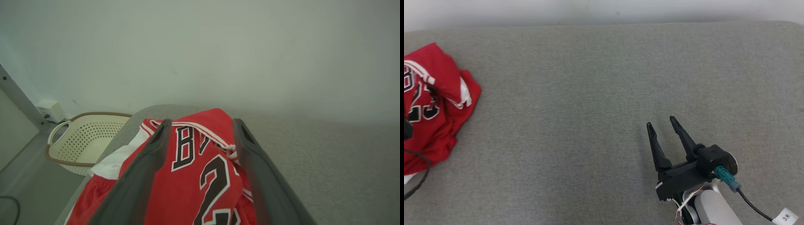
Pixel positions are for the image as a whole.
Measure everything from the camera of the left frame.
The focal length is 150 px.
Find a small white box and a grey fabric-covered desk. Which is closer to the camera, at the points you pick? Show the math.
Small white box: at (51, 109), depth: about 60.0 cm
Grey fabric-covered desk: at (328, 163), depth: about 23.2 cm
Depths: 23.2 < 60.0
Answer: grey fabric-covered desk
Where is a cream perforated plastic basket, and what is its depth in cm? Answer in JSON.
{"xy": [84, 141], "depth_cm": 62.7}
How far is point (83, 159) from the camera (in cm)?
59.8
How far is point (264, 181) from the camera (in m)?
0.064
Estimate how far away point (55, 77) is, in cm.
54.1
